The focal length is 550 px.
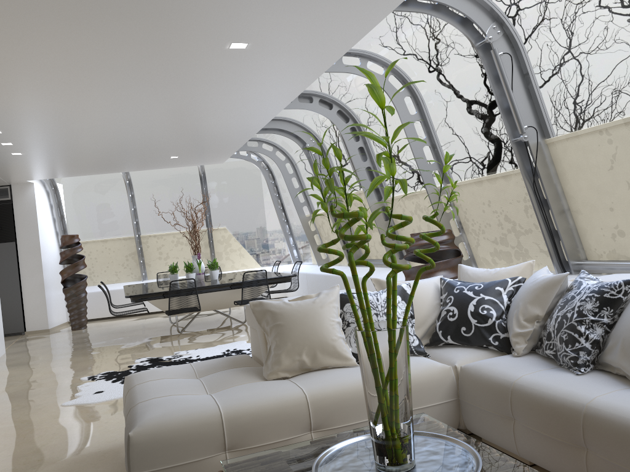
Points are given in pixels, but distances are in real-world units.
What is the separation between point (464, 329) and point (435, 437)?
4.41 ft

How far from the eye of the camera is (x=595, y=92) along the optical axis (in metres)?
4.16

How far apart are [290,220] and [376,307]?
8.65 m

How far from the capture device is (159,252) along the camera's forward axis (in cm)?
1204

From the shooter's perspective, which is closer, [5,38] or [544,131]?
[5,38]

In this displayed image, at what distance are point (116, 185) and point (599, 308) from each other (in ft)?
34.7

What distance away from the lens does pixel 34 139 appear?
6.93m

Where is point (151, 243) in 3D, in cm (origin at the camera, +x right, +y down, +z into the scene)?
(-358, 17, 1196)

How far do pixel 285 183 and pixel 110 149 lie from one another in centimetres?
345

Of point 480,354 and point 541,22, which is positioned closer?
point 480,354

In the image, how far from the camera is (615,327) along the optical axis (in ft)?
8.75

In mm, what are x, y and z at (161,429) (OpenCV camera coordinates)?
(-746, 943, 2652)

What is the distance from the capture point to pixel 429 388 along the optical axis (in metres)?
3.14

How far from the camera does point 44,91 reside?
16.6 ft

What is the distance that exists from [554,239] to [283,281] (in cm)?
435

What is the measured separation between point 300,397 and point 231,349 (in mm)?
4032

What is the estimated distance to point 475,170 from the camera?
578cm

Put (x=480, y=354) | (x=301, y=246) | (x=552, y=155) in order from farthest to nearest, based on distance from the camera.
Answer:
(x=301, y=246), (x=552, y=155), (x=480, y=354)

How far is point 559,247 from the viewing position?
4833 millimetres

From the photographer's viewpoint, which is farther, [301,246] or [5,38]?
[301,246]

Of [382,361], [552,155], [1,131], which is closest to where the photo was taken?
[382,361]

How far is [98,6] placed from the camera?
11.4 feet

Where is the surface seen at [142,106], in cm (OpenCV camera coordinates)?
(-187, -141, 591)
